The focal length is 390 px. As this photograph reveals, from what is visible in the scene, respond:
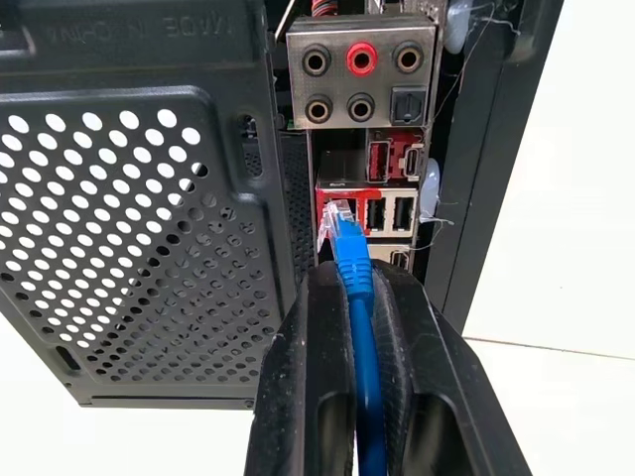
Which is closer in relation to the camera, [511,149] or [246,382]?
[511,149]

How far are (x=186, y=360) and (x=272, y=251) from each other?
0.262ft

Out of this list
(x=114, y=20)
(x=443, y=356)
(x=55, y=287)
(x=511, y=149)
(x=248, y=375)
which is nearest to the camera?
(x=443, y=356)

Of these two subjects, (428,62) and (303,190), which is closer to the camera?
(428,62)

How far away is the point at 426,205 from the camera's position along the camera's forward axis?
0.420ft

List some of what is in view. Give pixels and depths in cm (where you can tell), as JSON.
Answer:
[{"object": "red-framed port", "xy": [350, 205], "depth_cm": 12.9}, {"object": "blue ethernet cable", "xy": [352, 260]}]

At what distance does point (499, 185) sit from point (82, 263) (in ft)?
0.48

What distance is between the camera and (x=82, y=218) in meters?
0.13

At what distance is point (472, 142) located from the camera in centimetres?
11.3

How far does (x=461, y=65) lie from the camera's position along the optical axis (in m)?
0.10

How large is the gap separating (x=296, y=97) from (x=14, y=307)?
0.14 metres

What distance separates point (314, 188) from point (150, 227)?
2.24 inches

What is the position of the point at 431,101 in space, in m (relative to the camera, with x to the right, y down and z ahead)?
(0.033, -0.038, 0.108)

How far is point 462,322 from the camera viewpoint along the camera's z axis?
0.526 feet

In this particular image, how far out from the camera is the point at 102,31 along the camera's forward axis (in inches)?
3.73

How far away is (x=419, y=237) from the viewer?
0.14 m

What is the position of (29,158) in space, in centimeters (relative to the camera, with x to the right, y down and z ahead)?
(-8.5, -2.4, 11.6)

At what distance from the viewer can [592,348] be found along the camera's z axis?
224 millimetres
